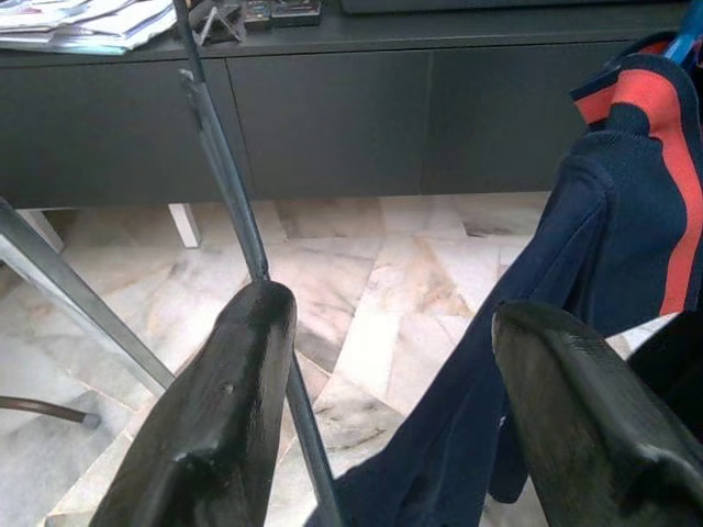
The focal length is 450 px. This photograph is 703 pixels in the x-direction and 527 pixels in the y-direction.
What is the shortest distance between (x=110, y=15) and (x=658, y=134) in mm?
999

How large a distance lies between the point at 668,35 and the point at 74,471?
1040 millimetres

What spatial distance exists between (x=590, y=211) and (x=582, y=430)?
0.14 meters

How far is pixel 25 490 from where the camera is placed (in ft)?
2.68

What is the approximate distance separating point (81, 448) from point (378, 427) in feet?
1.89

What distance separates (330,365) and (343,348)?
0.05m

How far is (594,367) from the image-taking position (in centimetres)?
7.0

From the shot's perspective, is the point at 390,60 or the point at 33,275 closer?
the point at 33,275

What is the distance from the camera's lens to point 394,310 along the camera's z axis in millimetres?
1092

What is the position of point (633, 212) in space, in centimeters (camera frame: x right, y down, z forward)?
(11.5, -2.2, 18.6)

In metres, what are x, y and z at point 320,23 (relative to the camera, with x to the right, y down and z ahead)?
(-0.071, -0.485, 0.895)

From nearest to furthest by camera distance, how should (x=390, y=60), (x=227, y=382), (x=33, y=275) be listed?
(x=227, y=382), (x=33, y=275), (x=390, y=60)

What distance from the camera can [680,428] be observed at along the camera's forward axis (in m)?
0.06

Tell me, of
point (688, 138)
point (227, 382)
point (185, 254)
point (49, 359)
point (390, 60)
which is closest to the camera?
point (227, 382)

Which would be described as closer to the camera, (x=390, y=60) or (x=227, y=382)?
(x=227, y=382)

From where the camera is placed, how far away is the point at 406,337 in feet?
3.38

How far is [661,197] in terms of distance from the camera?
18.9 centimetres

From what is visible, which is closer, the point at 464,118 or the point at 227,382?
the point at 227,382

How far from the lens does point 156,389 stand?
0.47 meters

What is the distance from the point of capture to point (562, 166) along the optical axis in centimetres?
20.1

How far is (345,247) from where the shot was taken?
49.92 inches

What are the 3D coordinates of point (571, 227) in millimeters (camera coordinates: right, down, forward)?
(88, -15, 183)

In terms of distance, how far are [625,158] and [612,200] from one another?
1.9cm
